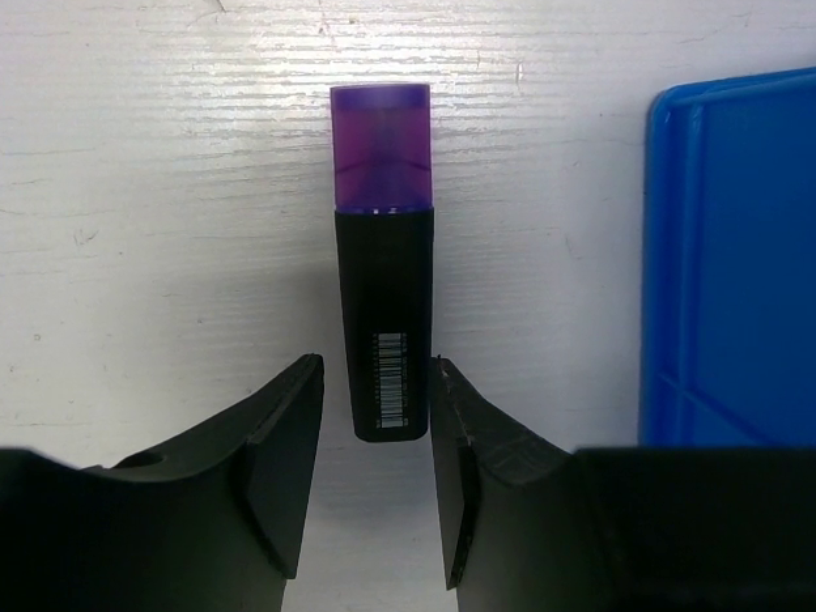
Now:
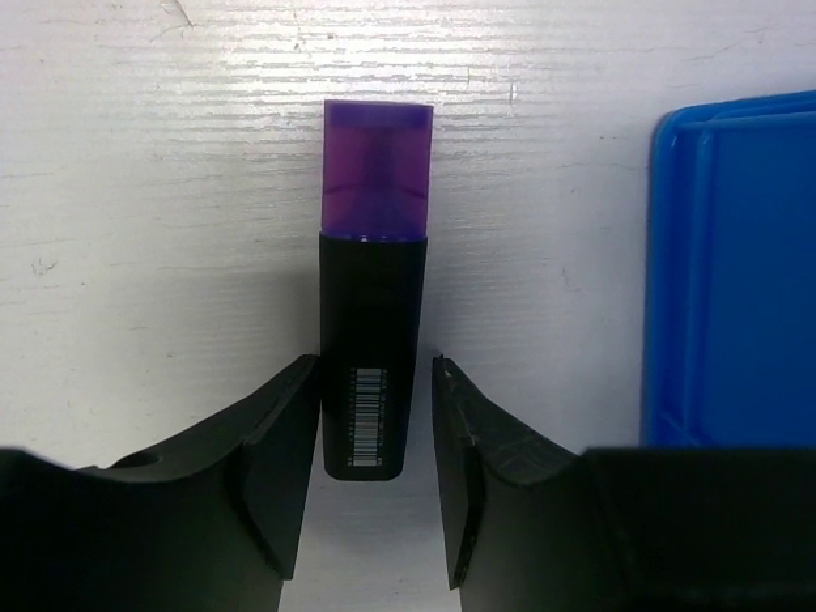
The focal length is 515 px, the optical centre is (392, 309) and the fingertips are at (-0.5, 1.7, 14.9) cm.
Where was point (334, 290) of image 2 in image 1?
[350, 261]
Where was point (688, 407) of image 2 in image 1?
[684, 365]
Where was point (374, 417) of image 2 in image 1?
[397, 379]
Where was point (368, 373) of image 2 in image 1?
[388, 338]
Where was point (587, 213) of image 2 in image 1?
[588, 185]
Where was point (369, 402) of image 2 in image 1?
[391, 365]
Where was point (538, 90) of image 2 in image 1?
[542, 71]
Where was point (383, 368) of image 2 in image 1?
[403, 332]
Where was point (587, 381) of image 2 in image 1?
[589, 345]
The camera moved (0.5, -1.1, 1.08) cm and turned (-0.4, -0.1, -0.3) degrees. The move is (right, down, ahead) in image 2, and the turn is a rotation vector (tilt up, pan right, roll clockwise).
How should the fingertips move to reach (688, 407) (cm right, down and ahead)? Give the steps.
Same point in image 1: (684, 365)
Lens distortion: small
Corrected for the turn = (684, 365) rotated by (0.4, 0.1, 0.3) degrees = (685, 363)
Shift in y = 363 − 407 = -44 px
Pixels from centre = 363 − 309 = 54 px
Depth = (focal length × move down − pixels from centre × move ahead) / shift = (515 × (-1.1) − 54 × 1.08) / (-44) = (-566.5 − 58.32) / (-44) = -624.82 / (-44) = 14.2 cm
Right of the camera = (x − centre x) × depth / focal length = (688 − 392) × 14.2 / 515 = 8.2 cm
Down from the camera = (y − centre y) × depth / focal length = (407 − 309) × 14.2 / 515 = 2.7 cm
Offset = (right, down, depth) − fingertips = (8.2, 2.7, 14.2) − (-0.5, 1.7, 14.9) = (8.7, 1.0, -0.7) cm
Would the fingertips close on that exact spot? no
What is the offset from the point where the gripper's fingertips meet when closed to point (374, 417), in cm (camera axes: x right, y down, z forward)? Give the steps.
Same point in image 1: (397, 379)
Lens distortion: small
Corrected for the turn = (397, 379) rotated by (0.4, 0.1, 0.3) degrees = (398, 375)
Shift in y = 375 − 417 = -42 px
Pixels from centre = 375 − 309 = 66 px
Depth = (focal length × move down − pixels from centre × move ahead) / shift = (515 × (-1.1) − 66 × 1.08) / (-42) = (-566.5 − 71.28) / (-42) = -637.78 / (-42) = 15.2 cm
Right of the camera = (x − centre x) × depth / focal length = (374 − 392) × 15.2 / 515 = -0.5 cm
Down from the camera = (y − centre y) × depth / focal length = (417 − 309) × 15.2 / 515 = 3.2 cm
Offset = (right, down, depth) − fingertips = (-0.5, 3.2, 15.2) − (-0.5, 1.7, 14.9) = (0.0, 1.5, 0.3) cm
Would the fingertips close on that exact spot? maybe
